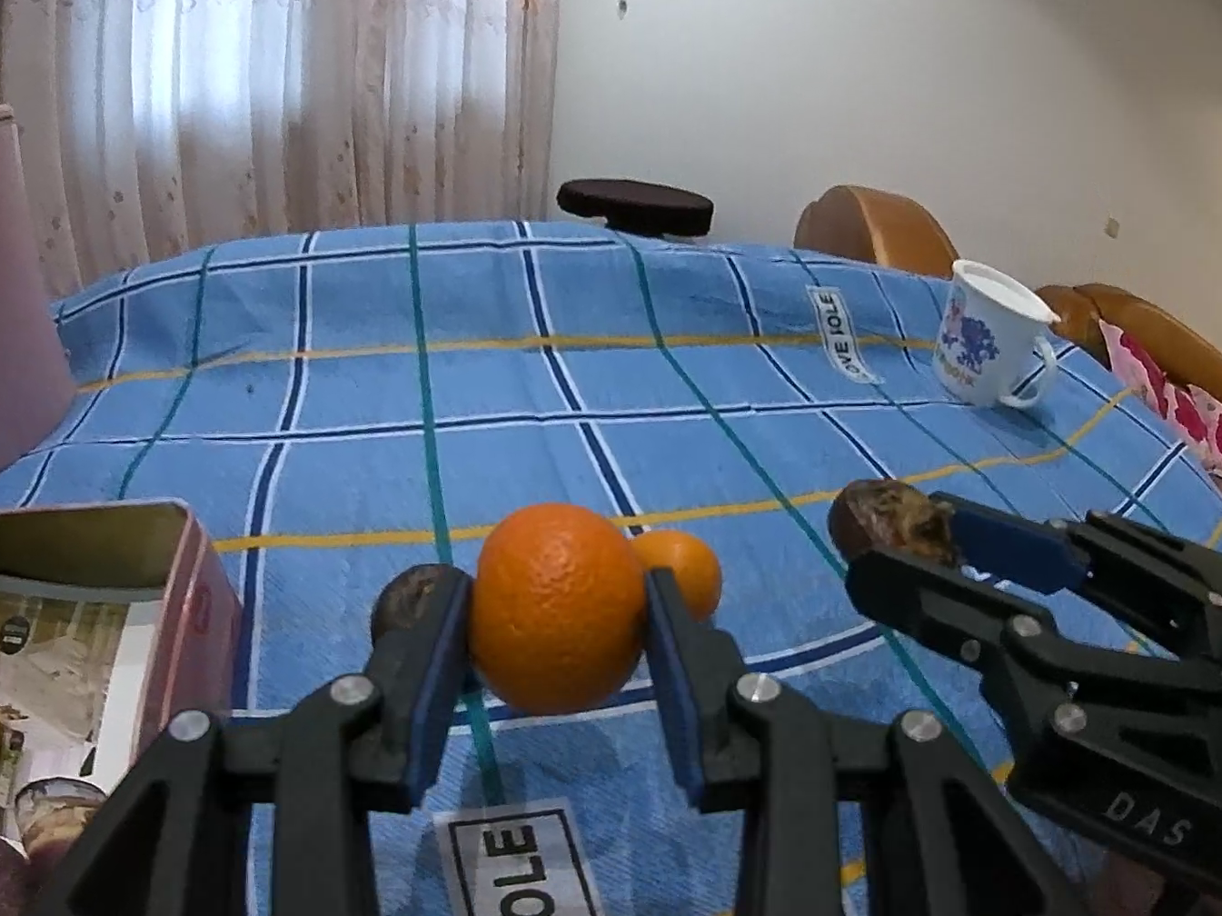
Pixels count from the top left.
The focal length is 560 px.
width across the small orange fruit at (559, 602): 1.3 inches
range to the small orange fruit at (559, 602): 3.9 inches
